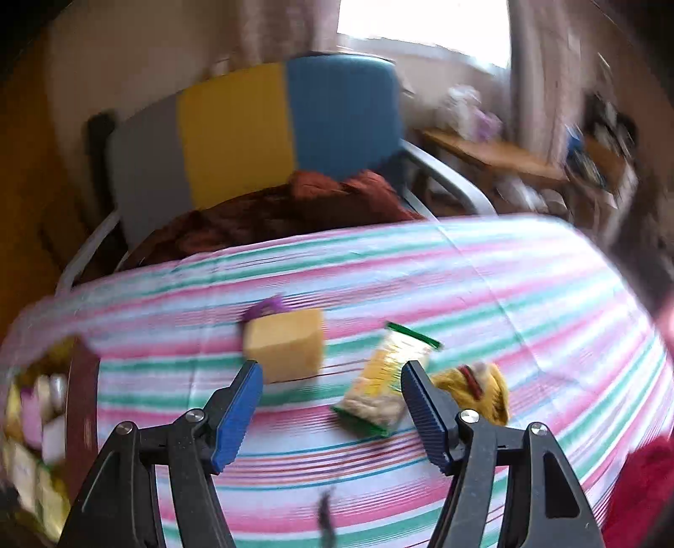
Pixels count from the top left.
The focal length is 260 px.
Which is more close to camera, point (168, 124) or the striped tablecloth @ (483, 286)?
the striped tablecloth @ (483, 286)
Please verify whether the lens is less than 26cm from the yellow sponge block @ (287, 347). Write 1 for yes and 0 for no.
1
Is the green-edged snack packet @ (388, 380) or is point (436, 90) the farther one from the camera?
point (436, 90)
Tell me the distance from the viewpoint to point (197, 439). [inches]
2.5in
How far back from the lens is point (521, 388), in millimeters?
196mm
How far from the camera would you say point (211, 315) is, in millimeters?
290mm
